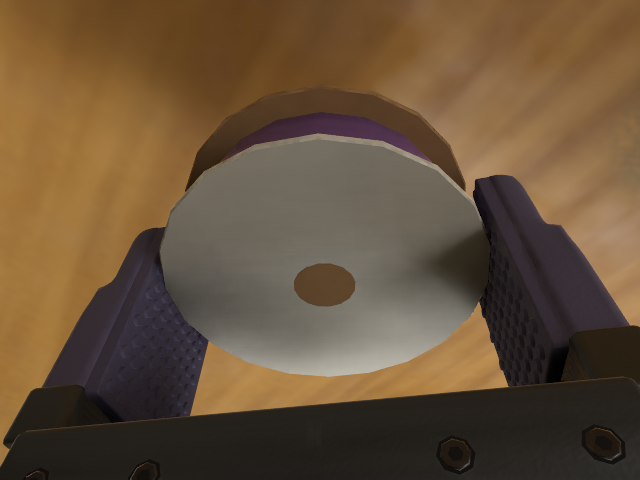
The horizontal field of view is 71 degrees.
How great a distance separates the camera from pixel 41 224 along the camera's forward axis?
8.94 inches

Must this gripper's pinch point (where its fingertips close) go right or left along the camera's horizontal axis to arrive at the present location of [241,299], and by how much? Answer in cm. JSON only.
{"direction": "left", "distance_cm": 2.3}

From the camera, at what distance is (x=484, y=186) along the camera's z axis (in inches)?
4.33

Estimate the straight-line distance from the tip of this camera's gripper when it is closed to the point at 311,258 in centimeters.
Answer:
2.3

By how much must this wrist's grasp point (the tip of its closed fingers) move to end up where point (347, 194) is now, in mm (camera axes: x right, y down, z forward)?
(4, -14, -35)

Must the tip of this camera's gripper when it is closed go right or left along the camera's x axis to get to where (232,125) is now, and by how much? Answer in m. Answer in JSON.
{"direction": "left", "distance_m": 0.025}

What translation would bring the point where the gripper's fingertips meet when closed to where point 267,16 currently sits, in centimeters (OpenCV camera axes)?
(-2.2, -8.6, 3.1)

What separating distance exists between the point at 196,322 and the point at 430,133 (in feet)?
0.268

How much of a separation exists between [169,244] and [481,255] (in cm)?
7.5

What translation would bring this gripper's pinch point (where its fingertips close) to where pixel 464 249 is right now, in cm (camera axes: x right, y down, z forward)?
(3.2, -0.2, -2.5)

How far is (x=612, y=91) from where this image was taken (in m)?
0.178

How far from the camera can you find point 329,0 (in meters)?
0.159

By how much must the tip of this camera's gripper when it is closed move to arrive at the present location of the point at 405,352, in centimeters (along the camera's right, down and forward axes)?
(2.3, 3.0, 0.2)

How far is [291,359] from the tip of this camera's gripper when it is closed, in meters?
0.035

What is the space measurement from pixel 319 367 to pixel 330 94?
8.1 centimetres

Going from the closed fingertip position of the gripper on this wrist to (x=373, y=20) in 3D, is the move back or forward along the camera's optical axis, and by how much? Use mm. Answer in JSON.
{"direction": "forward", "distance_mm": 31}

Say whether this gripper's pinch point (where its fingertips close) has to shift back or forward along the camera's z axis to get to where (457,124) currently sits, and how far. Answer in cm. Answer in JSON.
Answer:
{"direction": "forward", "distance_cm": 5.7}

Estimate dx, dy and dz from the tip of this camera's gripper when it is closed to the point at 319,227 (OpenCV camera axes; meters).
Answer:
(-0.003, -0.007, -0.029)

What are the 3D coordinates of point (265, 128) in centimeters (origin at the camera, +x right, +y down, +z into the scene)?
(-1.4, -2.8, 11.2)

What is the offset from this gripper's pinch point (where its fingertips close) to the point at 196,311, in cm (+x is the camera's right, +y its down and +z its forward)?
(-3.6, 1.6, -0.9)
